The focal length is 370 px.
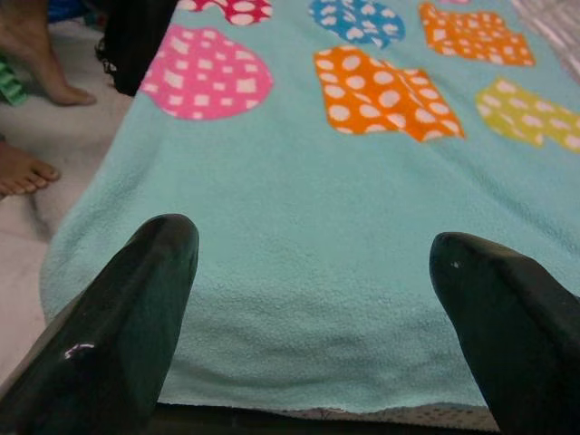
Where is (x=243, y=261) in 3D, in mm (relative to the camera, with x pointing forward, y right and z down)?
(215, -30, 27)

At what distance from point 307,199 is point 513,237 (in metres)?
0.145

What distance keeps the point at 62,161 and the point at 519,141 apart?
0.852 m

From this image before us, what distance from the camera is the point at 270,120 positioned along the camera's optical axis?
0.300 meters

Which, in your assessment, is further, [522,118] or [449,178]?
[522,118]

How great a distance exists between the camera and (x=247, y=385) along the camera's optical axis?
219 millimetres

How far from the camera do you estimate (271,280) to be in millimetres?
211

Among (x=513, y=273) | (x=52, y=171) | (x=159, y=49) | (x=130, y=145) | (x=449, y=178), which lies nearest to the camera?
(x=513, y=273)

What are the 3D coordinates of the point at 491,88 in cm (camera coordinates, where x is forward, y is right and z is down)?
(39.0, 21.0, -13.6)

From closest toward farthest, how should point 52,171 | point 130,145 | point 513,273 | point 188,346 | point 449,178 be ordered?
point 513,273, point 188,346, point 130,145, point 449,178, point 52,171

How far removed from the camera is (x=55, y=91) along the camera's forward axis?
84.6 centimetres

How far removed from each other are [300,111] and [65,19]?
3.725 ft

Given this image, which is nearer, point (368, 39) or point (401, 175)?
point (401, 175)

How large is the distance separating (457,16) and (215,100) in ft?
1.296

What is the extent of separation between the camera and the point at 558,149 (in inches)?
13.24

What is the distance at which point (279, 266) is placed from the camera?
0.216 metres

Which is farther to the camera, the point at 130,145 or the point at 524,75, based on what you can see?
the point at 524,75

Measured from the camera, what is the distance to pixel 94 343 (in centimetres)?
5.5

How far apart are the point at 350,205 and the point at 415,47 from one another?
277 millimetres

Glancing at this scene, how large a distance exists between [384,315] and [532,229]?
0.137 m

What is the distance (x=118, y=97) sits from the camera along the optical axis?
92.5 cm

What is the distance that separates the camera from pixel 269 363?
0.212 meters

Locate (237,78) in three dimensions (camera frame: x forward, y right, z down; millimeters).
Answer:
(329, -51, -124)
